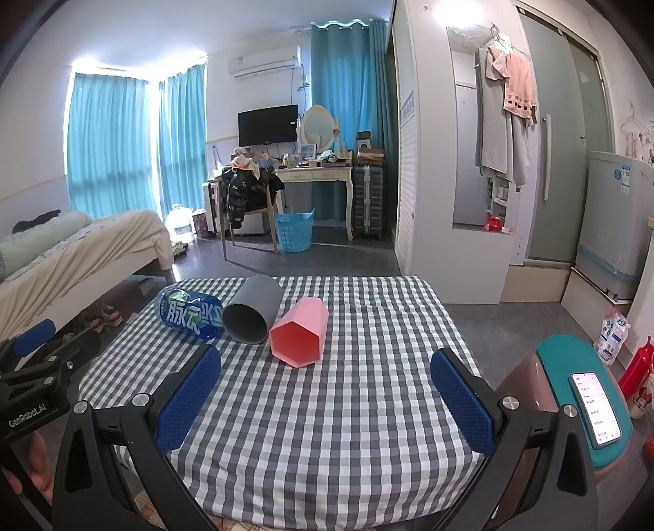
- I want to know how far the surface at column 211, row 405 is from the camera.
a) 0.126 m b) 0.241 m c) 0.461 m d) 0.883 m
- b
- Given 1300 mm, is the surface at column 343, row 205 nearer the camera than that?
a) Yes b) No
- b
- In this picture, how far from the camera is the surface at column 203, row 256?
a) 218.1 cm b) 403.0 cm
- a
